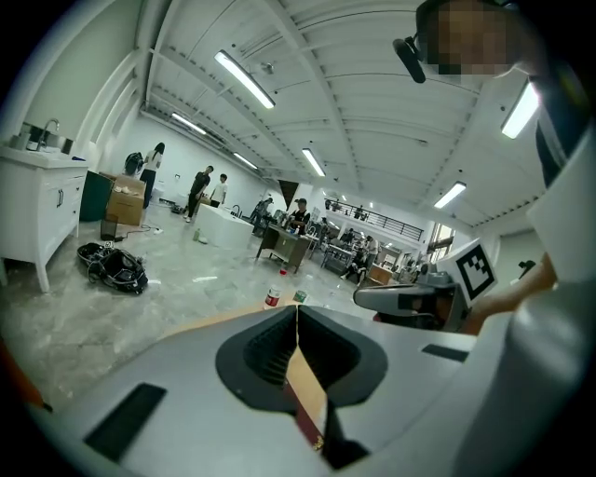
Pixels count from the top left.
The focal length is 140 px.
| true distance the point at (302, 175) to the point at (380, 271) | 392.9 centimeters |
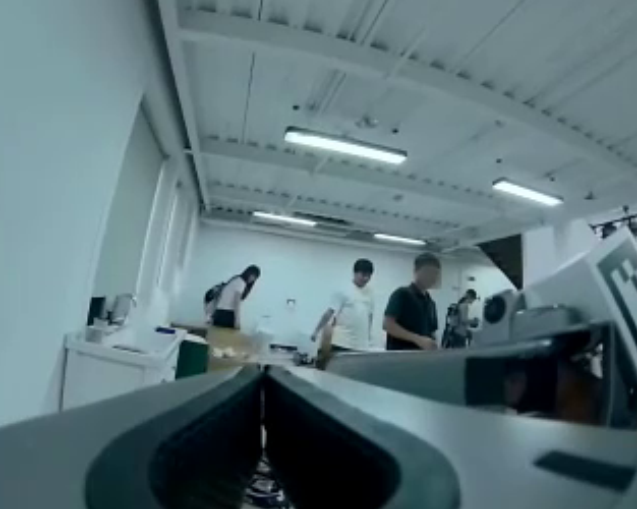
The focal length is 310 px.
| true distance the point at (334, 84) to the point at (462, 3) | 117.2 centimeters |
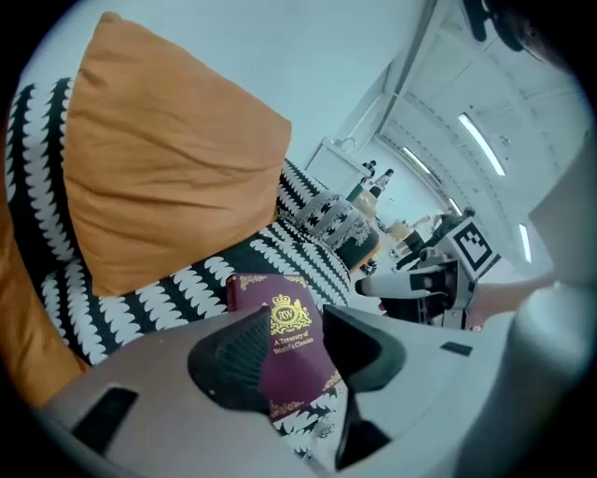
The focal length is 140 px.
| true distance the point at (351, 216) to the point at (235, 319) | 49.2 centimeters |
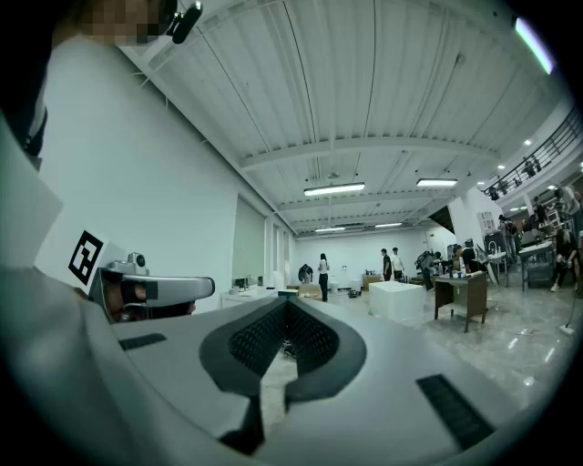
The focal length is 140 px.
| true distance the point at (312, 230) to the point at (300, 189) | 206.8 centimeters |
